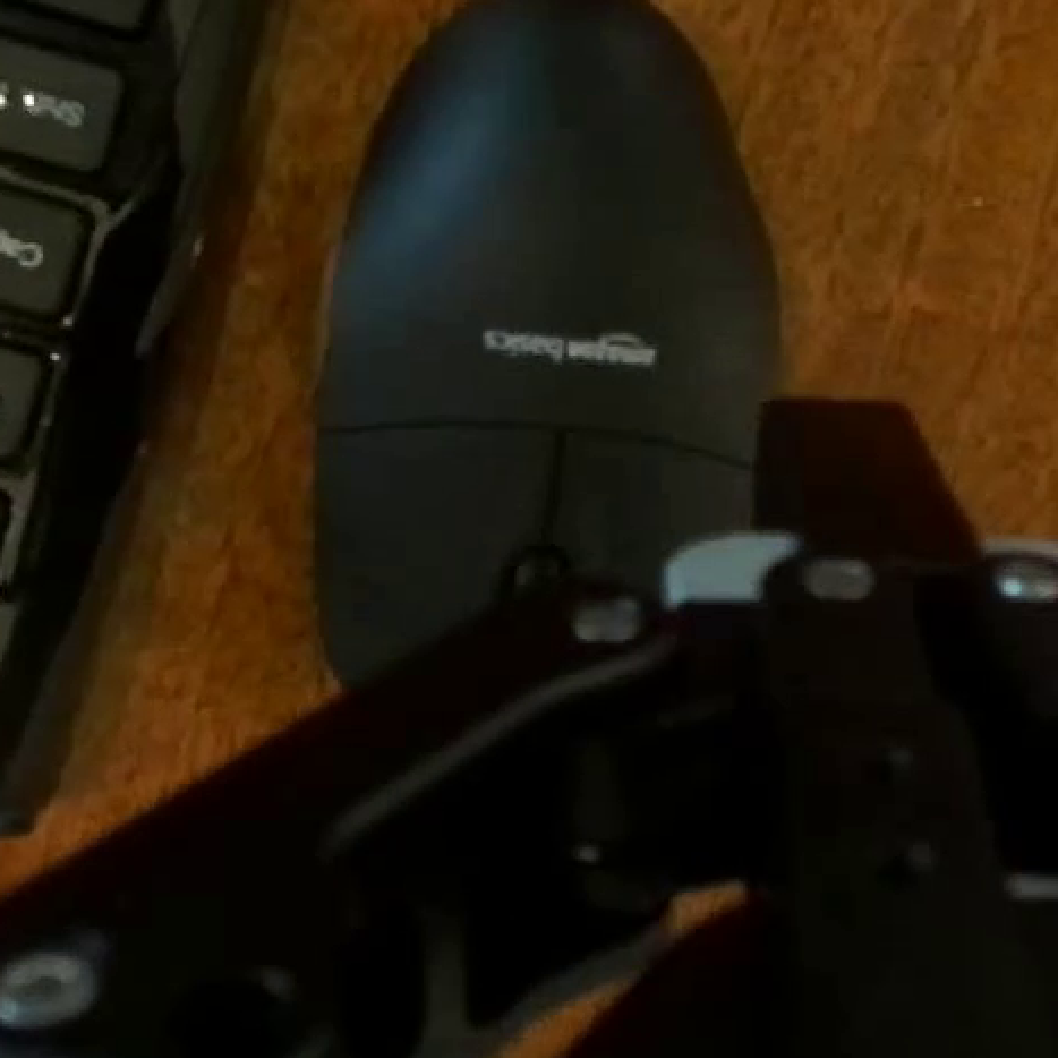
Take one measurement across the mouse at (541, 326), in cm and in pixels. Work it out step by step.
Real span: about 5.9 cm
Edge pixels: (325, 326), (778, 326)
Apparent span = 778 - 325 = 453 px
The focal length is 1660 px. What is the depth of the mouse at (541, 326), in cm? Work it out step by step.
Depth = focal length * real span / apparent span = 1660 * 5.9 / 453 = 21.6 cm
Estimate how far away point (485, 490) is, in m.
0.210
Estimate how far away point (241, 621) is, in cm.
23.7
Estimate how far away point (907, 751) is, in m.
0.099
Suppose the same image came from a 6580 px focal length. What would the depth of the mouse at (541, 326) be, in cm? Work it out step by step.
Depth = focal length * real span / apparent span = 6580 * 5.9 / 453 = 85.7 cm
